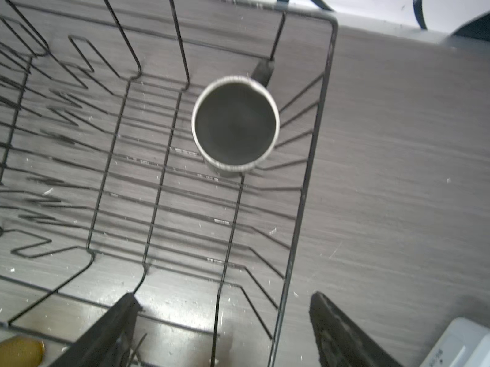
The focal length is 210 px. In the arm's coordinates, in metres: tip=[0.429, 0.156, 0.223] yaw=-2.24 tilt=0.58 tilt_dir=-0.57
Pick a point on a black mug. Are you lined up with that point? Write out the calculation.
Black mug: pixel (235, 124)
Spot straight below the gripper: (230, 239)
Error right in the image ~ 0.006 m
Error up in the image ~ 0.112 m
Image right, in the arm's axes = (cos(yaw), sin(yaw)) = (cos(-2.24), sin(-2.24)) = (-0.620, -0.784)
Image up, in the arm's axes = (-sin(yaw), cos(yaw)) = (0.784, -0.620)
Move = error right * image right + error up * image up = 0.006 * (-0.620, -0.784) + 0.112 * (0.784, -0.620) = (0.084, -0.074) m
Target = tip + move = (0.429, 0.156) + (0.084, -0.074) = (0.513, 0.082) m
Length of the move = sqrt(0.084**2 + (-0.074)**2) = 0.112 m
Lined up (within 0.02 m)? 0.112 >= 0.02, so no
